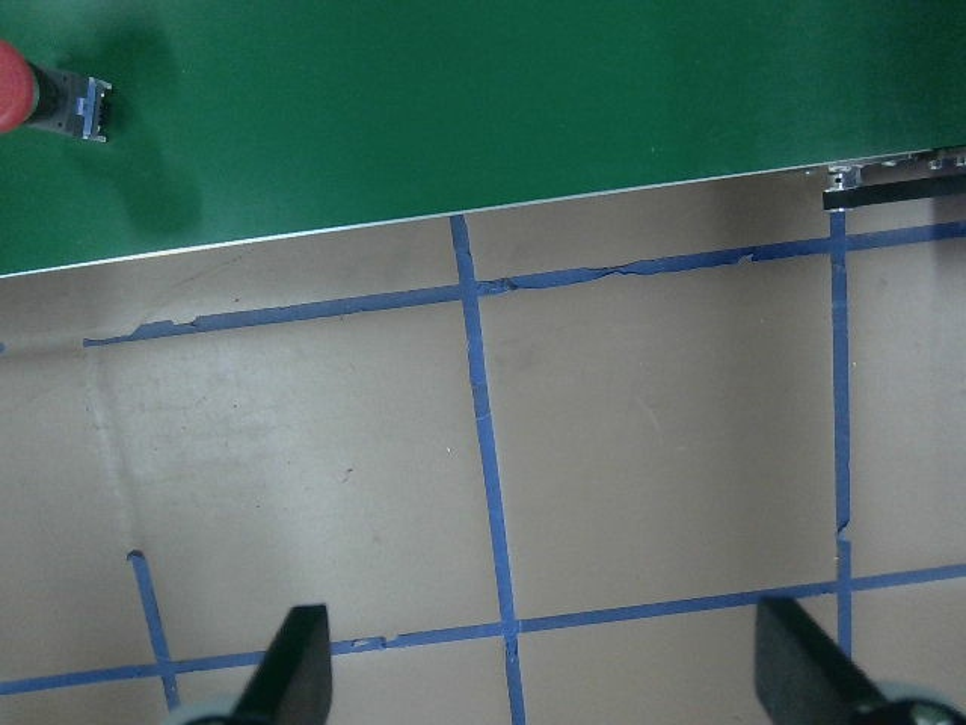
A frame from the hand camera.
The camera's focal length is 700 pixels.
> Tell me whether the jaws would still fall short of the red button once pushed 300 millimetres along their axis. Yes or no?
no
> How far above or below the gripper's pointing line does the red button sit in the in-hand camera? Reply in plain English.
In the gripper frame, the vertical correction needed to align with the red button is 164 millimetres up.
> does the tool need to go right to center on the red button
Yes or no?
no
